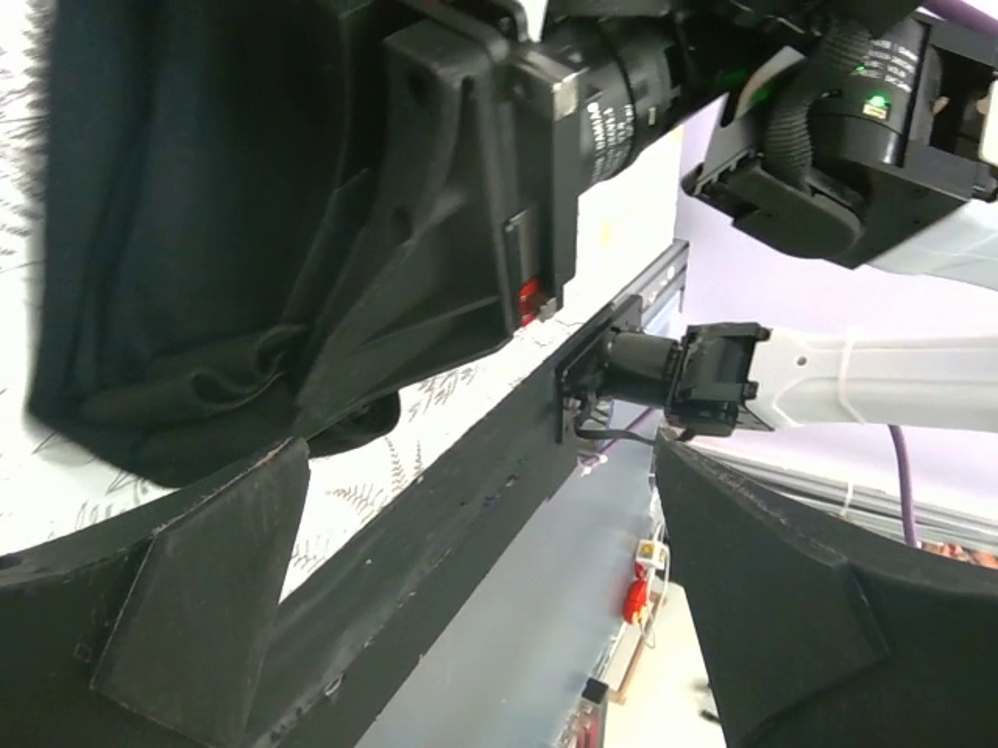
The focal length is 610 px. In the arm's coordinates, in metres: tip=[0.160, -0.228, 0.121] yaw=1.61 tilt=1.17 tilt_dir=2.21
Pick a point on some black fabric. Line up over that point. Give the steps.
Black fabric: pixel (195, 139)
Spot straight below the gripper: (281, 406)
Gap right in the picture: about 0.001 m
Gap up in the picture: about 0.074 m
Picture right, in the arm's axes = (cos(yaw), sin(yaw)) = (cos(1.61), sin(1.61)) = (-0.039, 0.999)
Picture up, in the arm's axes = (-sin(yaw), cos(yaw)) = (-0.999, -0.039)
Move = gap right * picture right + gap up * picture up = 0.001 * (-0.039, 0.999) + 0.074 * (-0.999, -0.039) = (-0.074, -0.002) m
Target = tip + move = (0.160, -0.228) + (-0.074, -0.002) = (0.086, -0.230) m
Distance to move = sqrt((-0.074)^2 + (-0.002)^2) = 0.074 m
Already lined up (within 0.02 m)? 0.074 >= 0.02, so no
